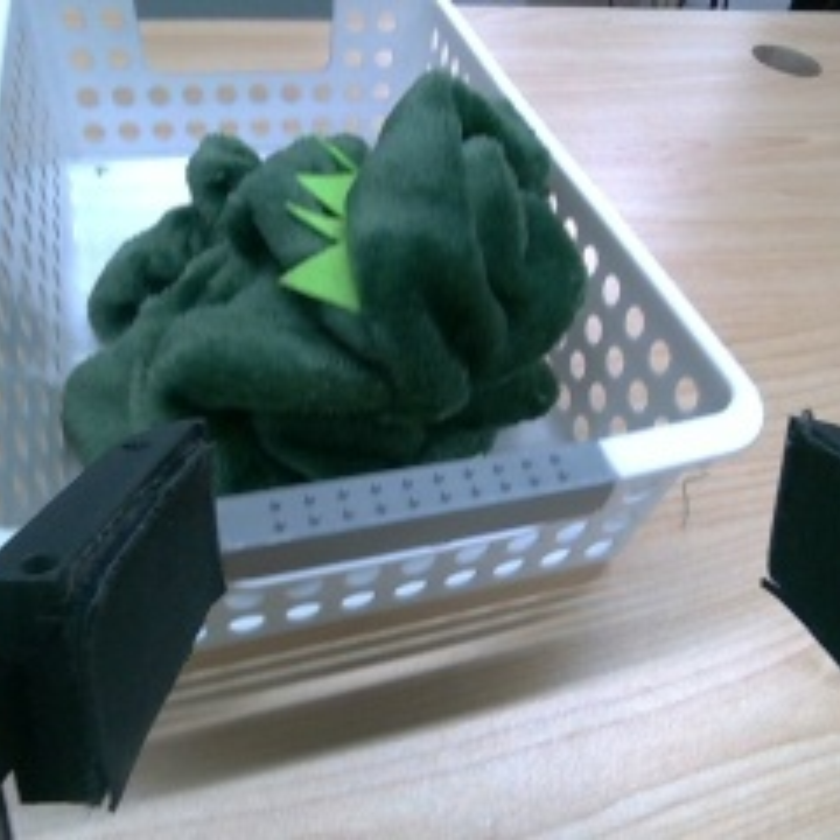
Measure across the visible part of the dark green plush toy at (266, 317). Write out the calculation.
Actual span ≈ 14.8 cm
Edges: (74, 372), (565, 232)
Span in the image = √((565 - 74)² + (372 - 232)²) = 511 px
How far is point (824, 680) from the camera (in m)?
0.21
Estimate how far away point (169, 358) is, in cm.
17.3
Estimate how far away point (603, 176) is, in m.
0.38
